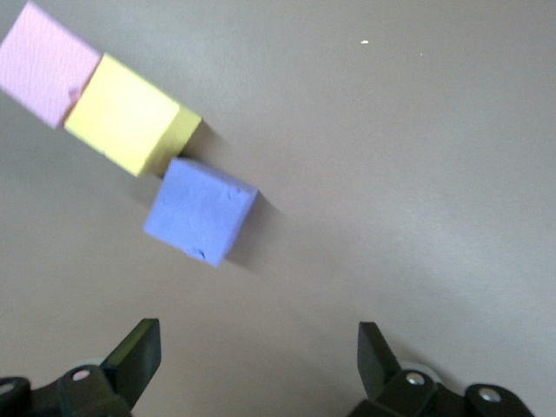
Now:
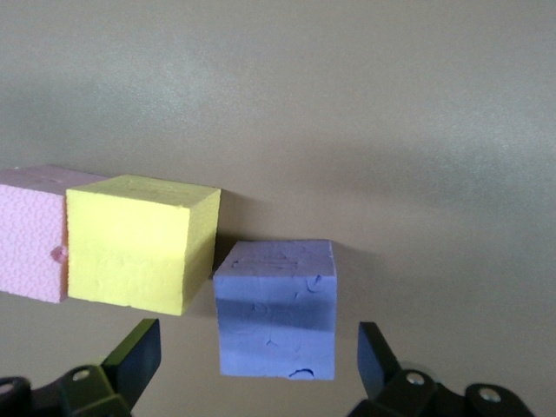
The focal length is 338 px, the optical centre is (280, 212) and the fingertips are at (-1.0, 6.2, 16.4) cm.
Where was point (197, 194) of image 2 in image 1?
[186, 107]
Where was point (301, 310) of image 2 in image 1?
[218, 209]
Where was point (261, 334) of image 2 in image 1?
[183, 213]
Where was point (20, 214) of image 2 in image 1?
[63, 51]
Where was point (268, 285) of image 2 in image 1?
[204, 181]
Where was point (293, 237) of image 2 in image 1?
[234, 175]
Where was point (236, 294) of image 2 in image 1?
[180, 177]
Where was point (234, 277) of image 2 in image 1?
[184, 165]
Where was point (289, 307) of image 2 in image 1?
[210, 203]
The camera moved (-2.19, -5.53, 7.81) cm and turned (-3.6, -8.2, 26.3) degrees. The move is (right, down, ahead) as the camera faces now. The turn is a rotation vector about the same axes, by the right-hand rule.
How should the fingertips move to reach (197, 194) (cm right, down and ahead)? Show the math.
Match in image 1: (186, 107)
Lens distortion: small
Corrected for the turn = (186, 107) rotated by (3.6, 8.2, -26.3) degrees = (193, 130)
Shift in y = 130 - 194 = -64 px
Pixels from centre = 130 - 212 = -82 px
Depth = (focal length * move down - pixels from centre * move ahead) / shift = (338 * (-5.53) - (-82) * 7.81) / (-64) = (-1869.14 - (-640.42)) / (-64) = -1228.72 / (-64) = 19.2 cm
Right of the camera = (x - centre x) * depth / focal length = (197 - 280) * 19.2 / 338 = -4.7 cm
Down from the camera = (y - centre y) * depth / focal length = (194 - 212) * 19.2 / 338 = -1.0 cm
From the fingertips = (right, down, depth) - fingertips = (-4.7, -1.0, 19.2) - (-1.0, 6.2, 16.4) = (-3.7, -7.2, 2.8) cm
If I closed now, would that point be between the fingertips? no
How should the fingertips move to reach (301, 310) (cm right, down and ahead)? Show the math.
Match in image 1: (218, 209)
Lens distortion: small
Corrected for the turn = (218, 209) rotated by (3.6, 8.2, -26.3) degrees = (266, 205)
Shift in y = 205 - 310 = -105 px
Pixels from centre = 205 - 212 = -7 px
Depth = (focal length * move down - pixels from centre * move ahead) / shift = (338 * (-5.53) - (-7) * 7.81) / (-105) = (-1869.14 - (-54.67)) / (-105) = -1814.47 / (-105) = 17.3 cm
Right of the camera = (x - centre x) * depth / focal length = (301 - 280) * 17.3 / 338 = 1.1 cm
Down from the camera = (y - centre y) * depth / focal length = (310 - 212) * 17.3 / 338 = 5.0 cm
From the fingertips = (right, down, depth) - fingertips = (1.1, 5.0, 17.3) - (-1.0, 6.2, 16.4) = (2.1, -1.2, 0.9) cm
If I closed now, would that point be between the fingertips? maybe
